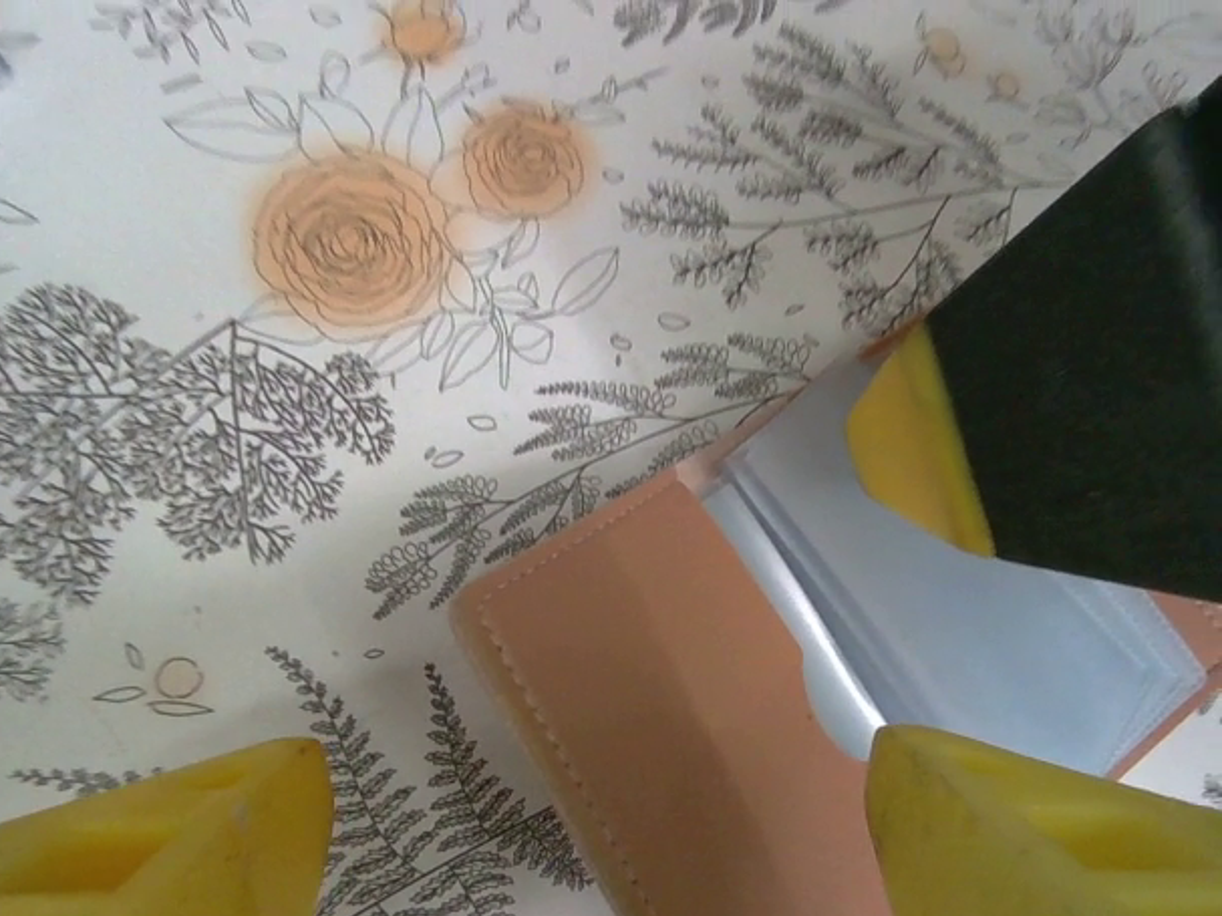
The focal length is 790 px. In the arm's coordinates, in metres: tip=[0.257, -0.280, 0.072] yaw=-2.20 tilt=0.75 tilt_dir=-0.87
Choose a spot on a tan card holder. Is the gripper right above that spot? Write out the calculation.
Tan card holder: pixel (629, 645)
Going straight down, the gripper lands at: (558, 756)
Error right in the picture ≈ 0.012 m
Error up in the picture ≈ 0.017 m
Picture right, in the arm's axes = (cos(yaw), sin(yaw)) = (cos(-2.20), sin(-2.20)) = (-0.589, -0.808)
Picture up, in the arm's axes = (-sin(yaw), cos(yaw)) = (0.808, -0.589)
Move = error right × picture right + error up × picture up = 0.012 × (-0.589, -0.808) + 0.017 × (0.808, -0.589) = (0.007, -0.020) m
Goal = tip + move = (0.257, -0.280) + (0.007, -0.020) = (0.264, -0.300) m
Length of the move = √(0.007² + (-0.020)²) = 0.021 m
Lined up (within 0.02 m)? 0.021 ≥ 0.02, so no
